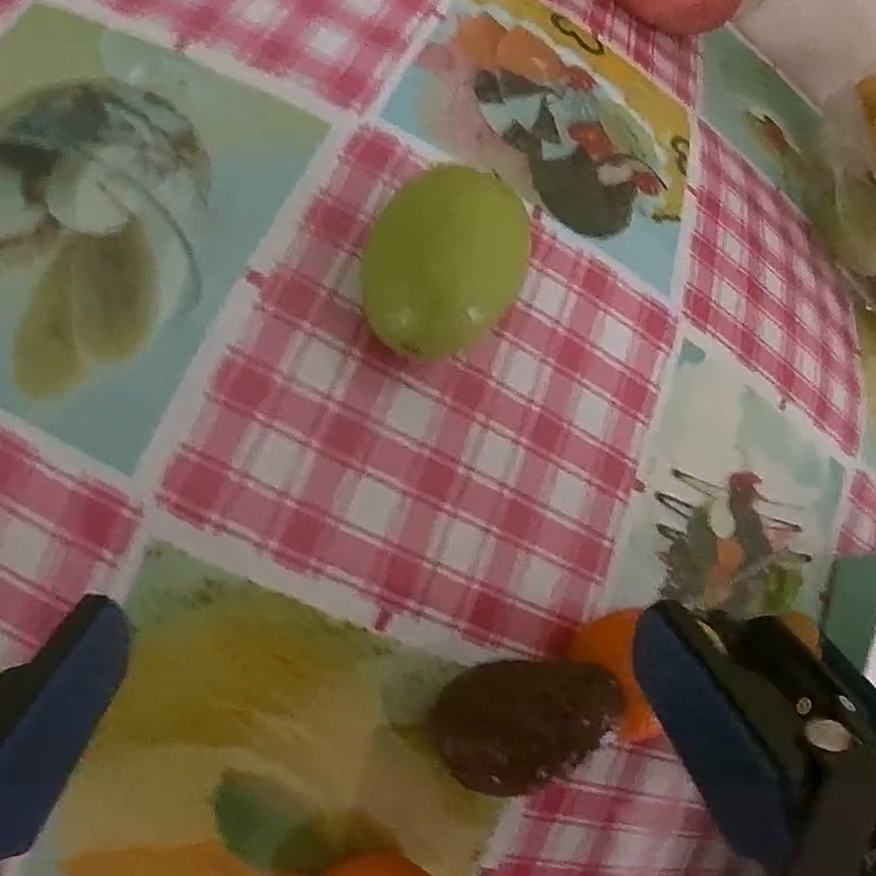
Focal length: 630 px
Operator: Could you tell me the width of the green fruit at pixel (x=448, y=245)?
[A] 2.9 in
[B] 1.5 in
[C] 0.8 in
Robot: [B] 1.5 in
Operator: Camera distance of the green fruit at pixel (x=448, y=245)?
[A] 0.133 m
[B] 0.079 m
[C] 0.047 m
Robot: [A] 0.133 m
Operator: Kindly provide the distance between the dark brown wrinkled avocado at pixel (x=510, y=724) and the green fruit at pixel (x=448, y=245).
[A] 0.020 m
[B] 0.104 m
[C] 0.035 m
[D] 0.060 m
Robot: [B] 0.104 m
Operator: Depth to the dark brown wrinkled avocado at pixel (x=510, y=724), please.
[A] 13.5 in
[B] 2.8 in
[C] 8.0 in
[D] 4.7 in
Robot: [D] 4.7 in
